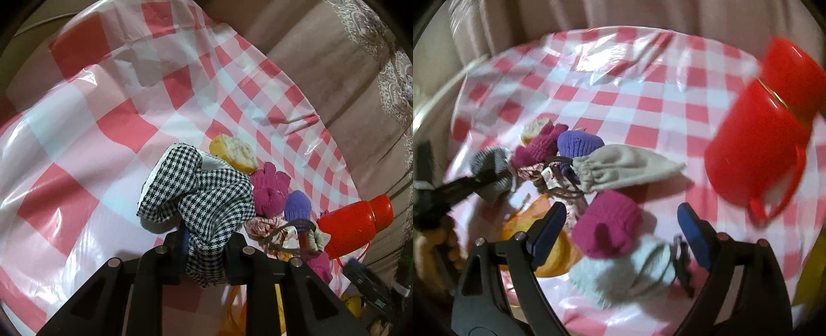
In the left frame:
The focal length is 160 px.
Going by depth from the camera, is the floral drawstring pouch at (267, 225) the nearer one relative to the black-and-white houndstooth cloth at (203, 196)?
No.
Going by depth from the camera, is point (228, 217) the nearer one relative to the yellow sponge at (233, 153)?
Yes.
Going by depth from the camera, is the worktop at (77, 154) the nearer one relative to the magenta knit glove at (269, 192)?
Yes.
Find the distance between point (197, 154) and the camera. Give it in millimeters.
100 mm.
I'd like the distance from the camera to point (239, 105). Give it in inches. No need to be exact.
14 in.
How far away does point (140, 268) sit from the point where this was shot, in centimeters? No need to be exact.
6 cm.
